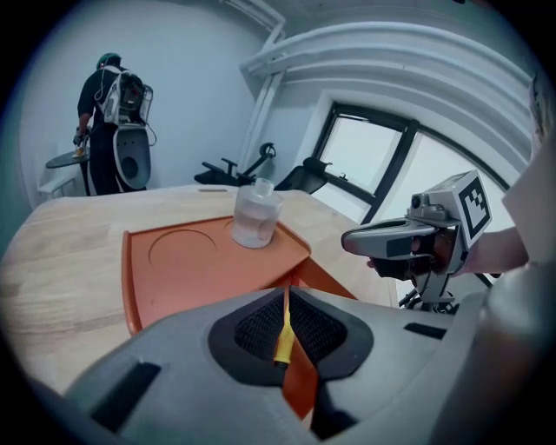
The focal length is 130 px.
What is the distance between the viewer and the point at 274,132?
5.103 feet

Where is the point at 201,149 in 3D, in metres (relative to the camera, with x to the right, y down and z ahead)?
(-1.106, -1.014, 1.538)

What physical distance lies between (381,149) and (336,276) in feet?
4.715

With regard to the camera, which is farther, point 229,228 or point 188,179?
point 188,179

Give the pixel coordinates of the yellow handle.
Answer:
(284, 345)

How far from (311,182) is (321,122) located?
838mm

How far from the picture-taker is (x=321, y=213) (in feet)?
2.203

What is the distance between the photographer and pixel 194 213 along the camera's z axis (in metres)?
0.314

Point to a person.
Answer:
(108, 130)

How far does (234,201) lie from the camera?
1.485ft

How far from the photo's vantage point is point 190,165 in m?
1.551

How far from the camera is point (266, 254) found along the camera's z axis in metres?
0.184

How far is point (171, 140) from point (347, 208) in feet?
7.520

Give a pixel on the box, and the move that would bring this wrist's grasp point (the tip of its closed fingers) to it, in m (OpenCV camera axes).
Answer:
(201,269), offset (-0.095, -0.002, 0.015)

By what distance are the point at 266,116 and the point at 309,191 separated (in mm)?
1227

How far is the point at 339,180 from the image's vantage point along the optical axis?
1.379 metres

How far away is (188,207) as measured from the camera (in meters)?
0.327

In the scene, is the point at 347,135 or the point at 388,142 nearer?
the point at 388,142

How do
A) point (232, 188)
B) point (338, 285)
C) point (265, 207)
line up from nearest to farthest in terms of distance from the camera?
point (265, 207) → point (338, 285) → point (232, 188)

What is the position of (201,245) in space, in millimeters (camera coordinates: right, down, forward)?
(-103, 30, 152)
